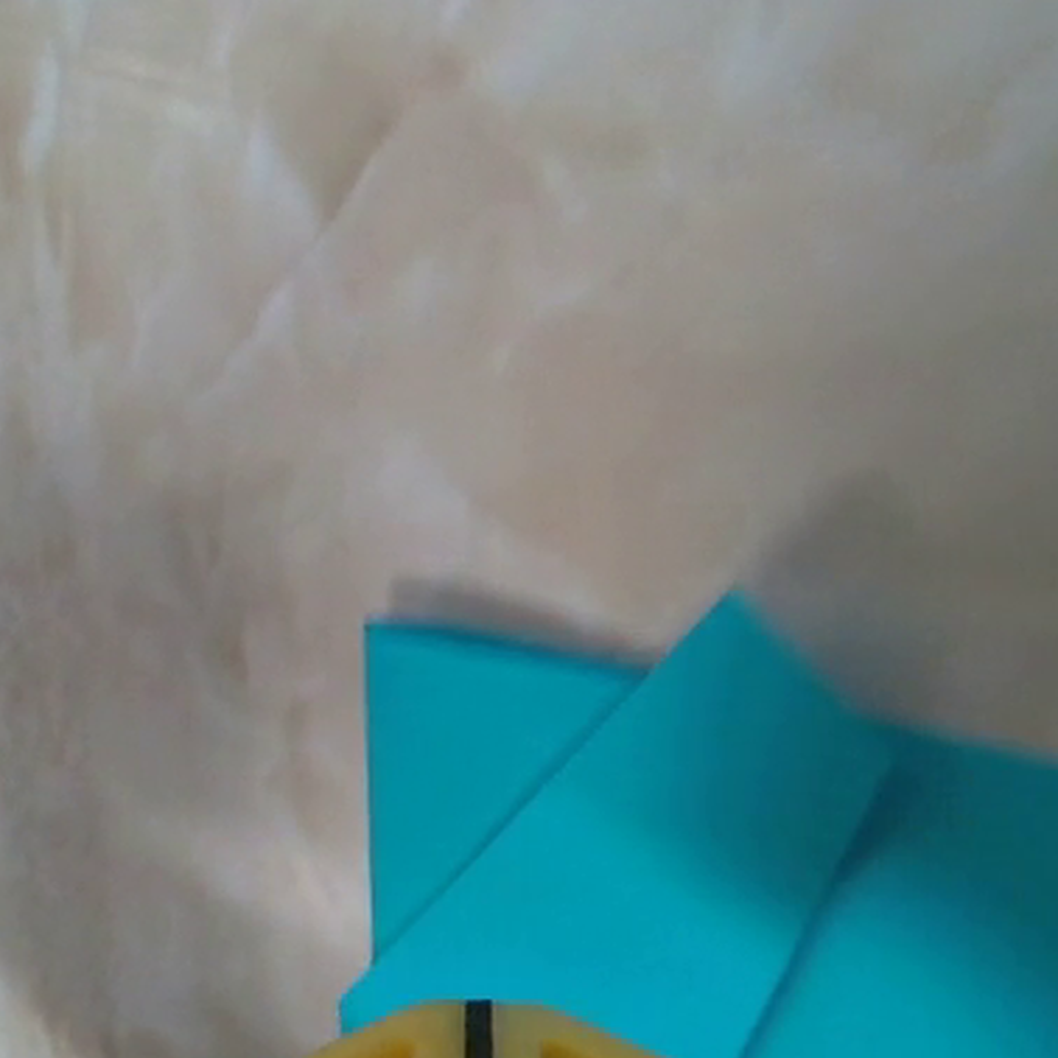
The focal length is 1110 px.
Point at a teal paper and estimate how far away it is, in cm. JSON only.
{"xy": [639, 902], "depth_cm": 12.2}
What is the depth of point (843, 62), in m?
0.098
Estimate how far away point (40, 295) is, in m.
0.231
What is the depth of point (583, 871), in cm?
12.7
